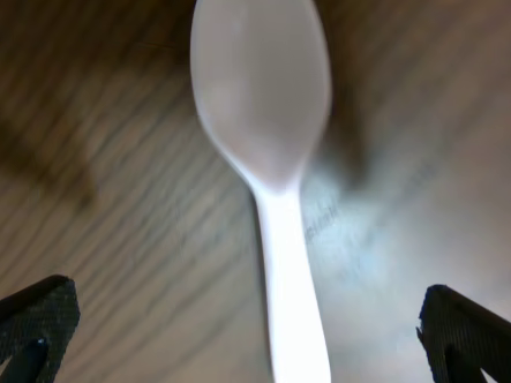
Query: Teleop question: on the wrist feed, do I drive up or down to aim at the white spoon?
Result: Up.
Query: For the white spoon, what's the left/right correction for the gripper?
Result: Right: 0.4 centimetres.
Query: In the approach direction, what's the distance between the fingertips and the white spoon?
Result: About 2.5 centimetres.
